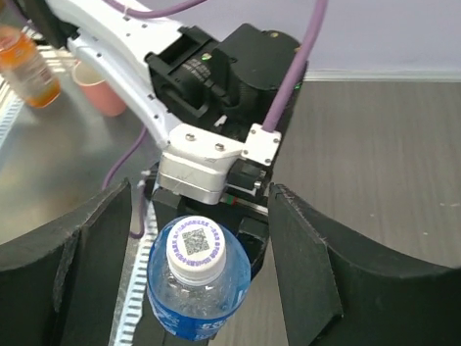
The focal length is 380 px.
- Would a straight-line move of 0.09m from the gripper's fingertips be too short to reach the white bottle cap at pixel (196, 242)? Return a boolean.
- false
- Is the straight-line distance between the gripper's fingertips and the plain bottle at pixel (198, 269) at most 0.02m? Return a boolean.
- false
